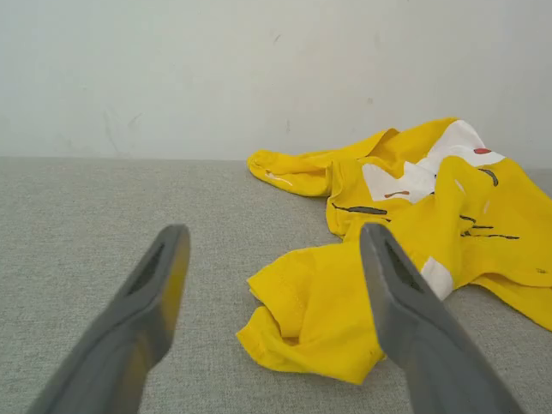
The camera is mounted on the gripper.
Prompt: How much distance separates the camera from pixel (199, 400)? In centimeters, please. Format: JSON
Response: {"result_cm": 22.2}

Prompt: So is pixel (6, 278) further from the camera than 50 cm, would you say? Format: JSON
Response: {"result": false}

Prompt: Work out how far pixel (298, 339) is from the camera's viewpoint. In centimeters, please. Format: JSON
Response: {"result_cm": 24.0}

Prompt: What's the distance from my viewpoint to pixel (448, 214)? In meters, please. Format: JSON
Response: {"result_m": 0.296}

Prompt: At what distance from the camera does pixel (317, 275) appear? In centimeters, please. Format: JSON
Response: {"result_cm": 24.6}

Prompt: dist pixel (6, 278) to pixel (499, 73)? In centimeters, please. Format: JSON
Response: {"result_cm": 67.3}

